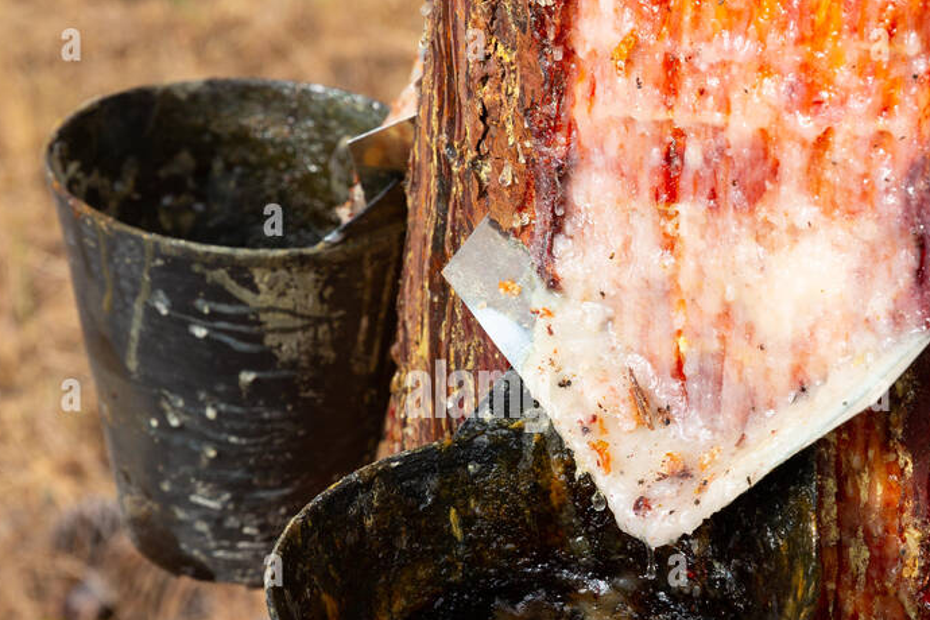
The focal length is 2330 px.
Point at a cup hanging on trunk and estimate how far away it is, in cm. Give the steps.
Location: (228, 302)
Endpoints: (224, 78), (235, 580)
Span in the image = sqrt((235 - 224)**2 + (580 - 78)**2) = 502 px
Real span ~ 18.9 cm
Distance from the camera = focal length * real span / span in the image = 2330 * 18.9 / 502 = 87.7 cm
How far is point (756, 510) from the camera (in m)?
0.710
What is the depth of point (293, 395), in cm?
85.8
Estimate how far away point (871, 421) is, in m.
0.692
